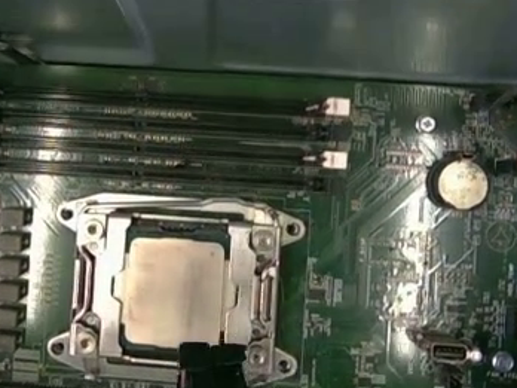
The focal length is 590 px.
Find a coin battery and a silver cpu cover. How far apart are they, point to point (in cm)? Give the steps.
Coin battery: pixel (462, 183), depth ≈ 23.5 cm
Silver cpu cover: pixel (89, 277), depth ≈ 24.1 cm
Gap in the image plane ≈ 15.5 cm
Depth gap = 24.1 - 23.5 = 0.6 cm
Distance = √(gap in the image plane² + depth gap²) = √(15.5² + 0.6²) = 15.5 cm
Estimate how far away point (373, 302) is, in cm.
24.0
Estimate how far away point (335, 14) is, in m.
0.160
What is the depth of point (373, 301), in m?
0.240
